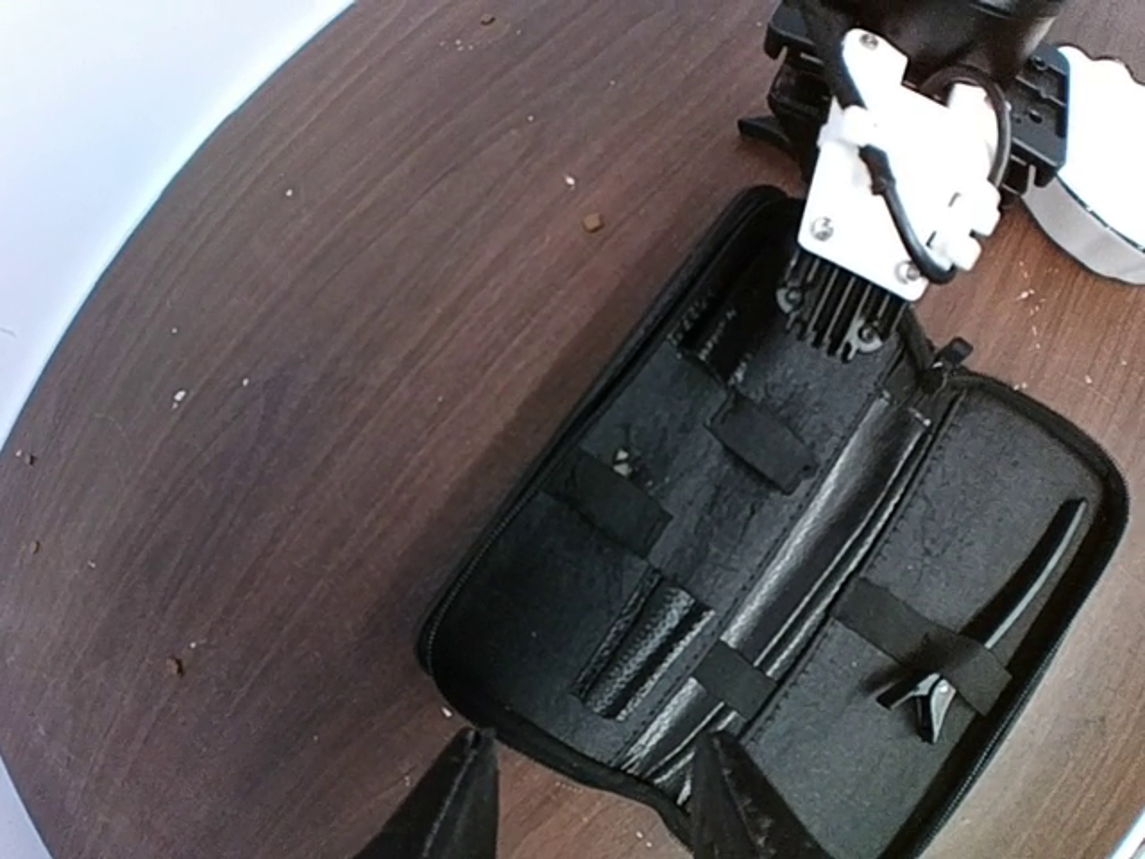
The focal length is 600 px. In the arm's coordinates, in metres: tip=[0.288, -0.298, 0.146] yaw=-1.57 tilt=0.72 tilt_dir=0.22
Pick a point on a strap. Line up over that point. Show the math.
Strap: pixel (868, 609)
Where the gripper would land: (652, 682)
Offset right in the picture ~ 0.081 m
Offset up in the picture ~ 0.024 m
Picture right, in the arm's axes = (cos(yaw), sin(yaw)) = (cos(-1.57), sin(-1.57)) = (0.001, -1.000)
Picture up, in the arm's axes = (-sin(yaw), cos(yaw)) = (1.000, 0.001)
Move = offset right * picture right + offset up * picture up = 0.081 * (0.001, -1.000) + 0.024 * (1.000, 0.001) = (0.024, -0.081) m
Target = tip + move = (0.288, -0.298) + (0.024, -0.081) = (0.312, -0.379) m
Length of the move = sqrt(0.024**2 + (-0.081)**2) = 0.084 m
Lined up already (within 0.02 m)? 0.084 >= 0.02, so no
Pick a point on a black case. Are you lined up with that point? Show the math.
Black case: pixel (764, 532)
Where the gripper would land: (652, 682)
Offset right in the picture ~ 0.041 m
Offset up in the picture ~ 0.054 m
Picture right, in the arm's axes = (cos(yaw), sin(yaw)) = (cos(-1.57), sin(-1.57)) = (0.001, -1.000)
Picture up, in the arm's axes = (-sin(yaw), cos(yaw)) = (1.000, 0.001)
Move = offset right * picture right + offset up * picture up = 0.041 * (0.001, -1.000) + 0.054 * (1.000, 0.001) = (0.054, -0.041) m
Target = tip + move = (0.288, -0.298) + (0.054, -0.041) = (0.342, -0.339) m
Length of the move = sqrt(0.054**2 + (-0.041)**2) = 0.068 m
Lined up (within 0.02 m)? 0.068 >= 0.02, so no
